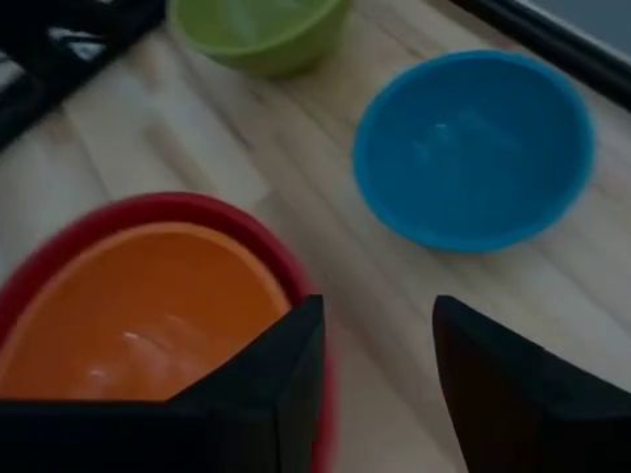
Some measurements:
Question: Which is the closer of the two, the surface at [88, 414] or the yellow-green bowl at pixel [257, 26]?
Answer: surface at [88, 414]

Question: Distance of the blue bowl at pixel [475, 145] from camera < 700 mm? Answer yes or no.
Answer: yes

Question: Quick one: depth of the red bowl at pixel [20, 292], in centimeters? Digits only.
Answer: 30.9

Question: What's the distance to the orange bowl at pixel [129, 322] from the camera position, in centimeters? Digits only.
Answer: 31.8

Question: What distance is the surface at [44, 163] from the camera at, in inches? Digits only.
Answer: 20.1

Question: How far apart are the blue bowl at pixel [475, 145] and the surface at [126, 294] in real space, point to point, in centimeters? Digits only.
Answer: 29.0

